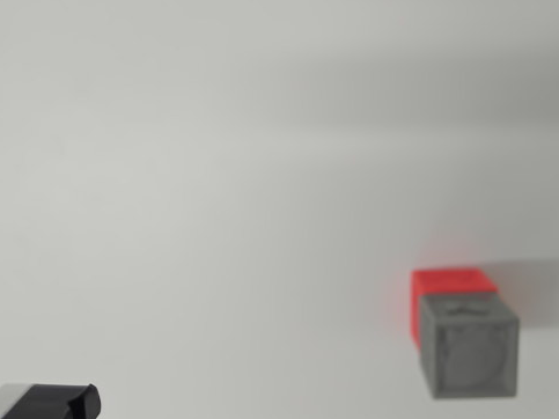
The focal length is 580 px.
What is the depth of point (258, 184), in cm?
44.5
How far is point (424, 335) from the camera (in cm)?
40.4
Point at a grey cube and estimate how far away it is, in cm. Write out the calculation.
Position in the image: (469, 331)
Edges: (469, 294), (469, 397)
Size in pixels = 397 - 294 = 103 px
Physical size ≈ 7.0 cm
Distance from the camera = focal length · physical size / size in pixels = 580 · 7.0 / 103 = 39.4 cm
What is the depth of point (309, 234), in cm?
45.5
